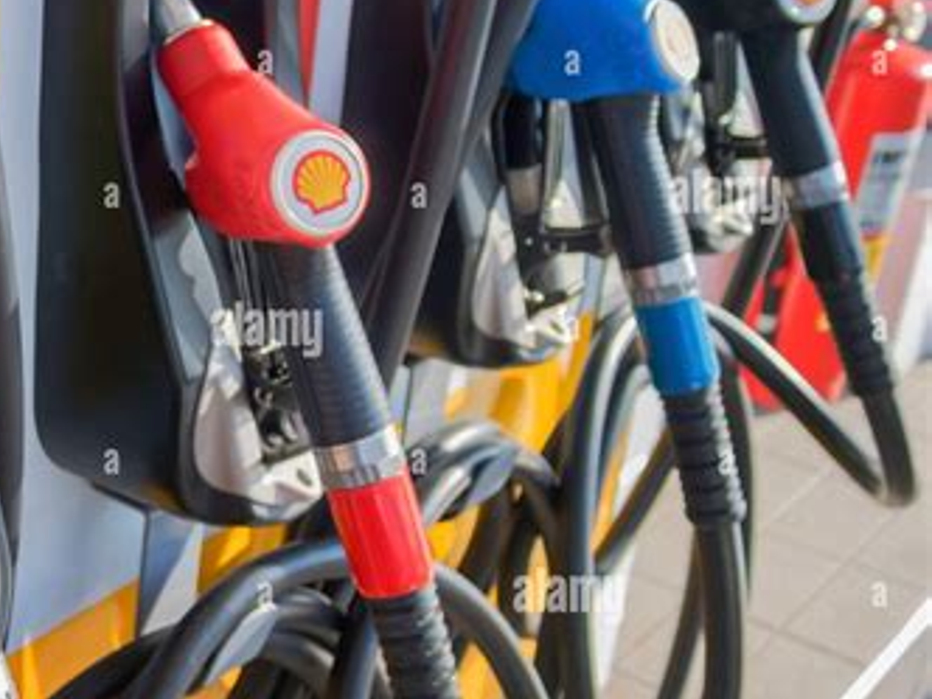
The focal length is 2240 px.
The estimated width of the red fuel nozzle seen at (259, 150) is 0.09 m.
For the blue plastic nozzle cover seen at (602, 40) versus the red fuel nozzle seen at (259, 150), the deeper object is the blue plastic nozzle cover.
